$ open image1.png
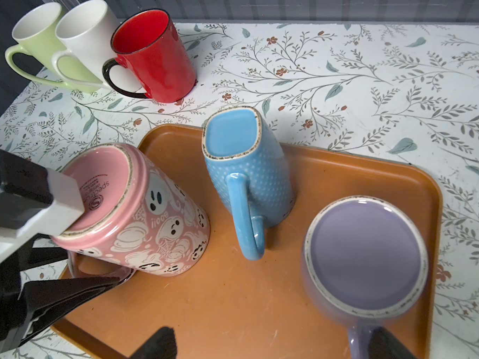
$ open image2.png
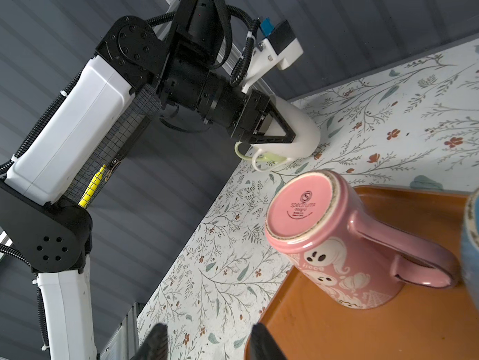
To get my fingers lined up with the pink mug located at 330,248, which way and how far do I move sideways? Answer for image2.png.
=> I'd say 3.9 inches to the right.
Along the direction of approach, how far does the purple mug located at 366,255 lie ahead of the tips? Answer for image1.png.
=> Looks like 2.3 inches.
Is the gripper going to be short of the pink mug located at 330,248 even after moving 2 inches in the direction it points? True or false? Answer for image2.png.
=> True.
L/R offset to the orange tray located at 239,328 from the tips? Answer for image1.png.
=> Around 1.2 inches to the left.
